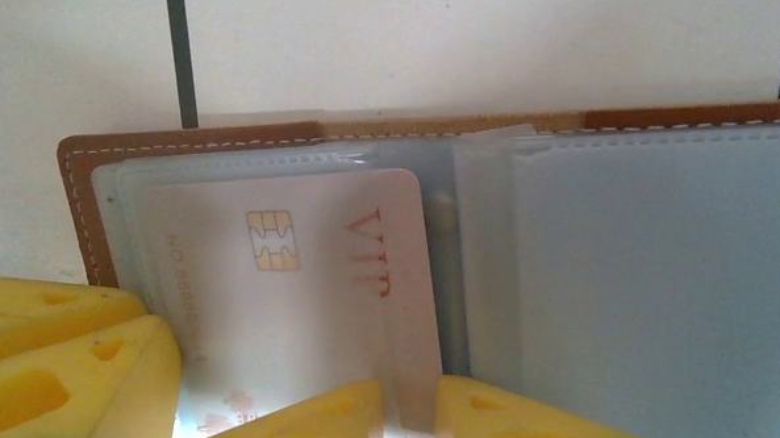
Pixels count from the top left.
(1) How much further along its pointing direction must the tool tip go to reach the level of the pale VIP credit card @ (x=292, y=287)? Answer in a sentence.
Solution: The gripper's remaining advance to be level with the pale VIP credit card @ (x=292, y=287) is 8 mm.
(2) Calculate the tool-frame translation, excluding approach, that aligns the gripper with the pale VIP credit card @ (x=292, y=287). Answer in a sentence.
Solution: To line the gripper up with the pale VIP credit card @ (x=292, y=287) in its own frame, it should move 21 mm to the left and 20 mm up.
